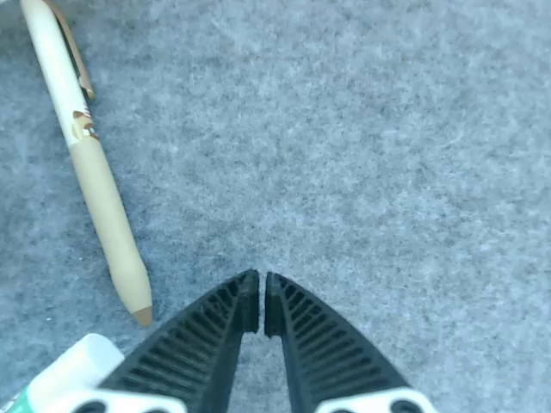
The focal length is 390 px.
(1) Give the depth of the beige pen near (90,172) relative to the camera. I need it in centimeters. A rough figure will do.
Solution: approximately 13 cm
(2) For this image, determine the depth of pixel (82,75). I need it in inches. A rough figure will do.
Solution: approximately 6 in
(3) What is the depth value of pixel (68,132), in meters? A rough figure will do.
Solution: approximately 0.13 m
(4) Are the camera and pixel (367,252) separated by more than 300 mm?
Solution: no
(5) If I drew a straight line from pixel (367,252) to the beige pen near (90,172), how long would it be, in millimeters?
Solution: approximately 99 mm
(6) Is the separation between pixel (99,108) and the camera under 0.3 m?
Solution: yes
